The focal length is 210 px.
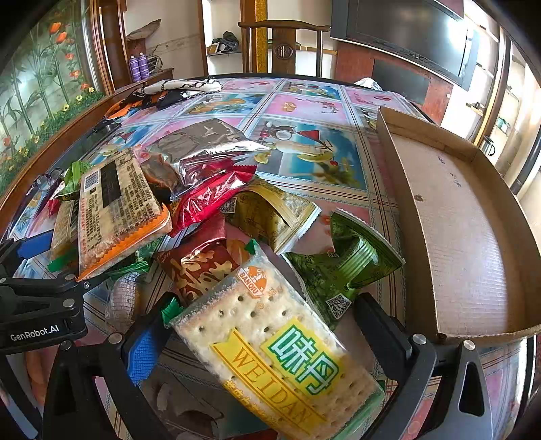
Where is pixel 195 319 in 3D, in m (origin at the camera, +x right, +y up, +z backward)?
(-0.027, -0.033, -0.072)

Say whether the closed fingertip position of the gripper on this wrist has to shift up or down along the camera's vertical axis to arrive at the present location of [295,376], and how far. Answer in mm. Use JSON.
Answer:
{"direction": "down", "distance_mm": 17}

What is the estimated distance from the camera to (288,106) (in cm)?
29.2

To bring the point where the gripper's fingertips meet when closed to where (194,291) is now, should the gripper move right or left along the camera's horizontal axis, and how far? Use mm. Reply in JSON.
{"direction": "left", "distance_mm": 35}

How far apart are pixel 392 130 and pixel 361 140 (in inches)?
2.95

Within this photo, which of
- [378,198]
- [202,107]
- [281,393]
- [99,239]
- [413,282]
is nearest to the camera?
[281,393]

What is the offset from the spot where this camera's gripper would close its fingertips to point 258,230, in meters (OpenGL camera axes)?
(-0.007, 0.039, -0.004)

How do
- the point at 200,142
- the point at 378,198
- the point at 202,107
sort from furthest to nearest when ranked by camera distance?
the point at 202,107
the point at 378,198
the point at 200,142

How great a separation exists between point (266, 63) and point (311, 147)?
139.9cm

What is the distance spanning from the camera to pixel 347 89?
400mm

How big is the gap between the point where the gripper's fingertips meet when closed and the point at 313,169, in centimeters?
12.1

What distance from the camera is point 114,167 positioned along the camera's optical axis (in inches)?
4.87

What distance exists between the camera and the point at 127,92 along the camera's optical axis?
90.2 centimetres

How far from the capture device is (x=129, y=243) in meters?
0.087

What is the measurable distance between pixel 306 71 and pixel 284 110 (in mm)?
947

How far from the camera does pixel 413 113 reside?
31.5 cm

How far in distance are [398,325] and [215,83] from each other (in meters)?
0.487

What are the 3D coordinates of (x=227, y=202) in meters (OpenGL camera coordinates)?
(-0.026, 0.020, -0.133)

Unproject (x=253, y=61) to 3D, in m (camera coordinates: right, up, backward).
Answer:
(-0.093, 1.155, -1.035)

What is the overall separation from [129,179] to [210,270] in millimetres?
85

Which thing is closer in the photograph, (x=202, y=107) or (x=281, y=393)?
(x=281, y=393)

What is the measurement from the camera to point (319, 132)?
0.235 meters

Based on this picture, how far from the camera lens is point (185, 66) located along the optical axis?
1165mm

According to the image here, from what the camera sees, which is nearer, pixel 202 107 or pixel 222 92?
pixel 202 107

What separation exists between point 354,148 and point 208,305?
0.228 metres

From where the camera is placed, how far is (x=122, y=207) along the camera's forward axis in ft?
0.313

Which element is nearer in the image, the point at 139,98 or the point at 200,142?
the point at 200,142
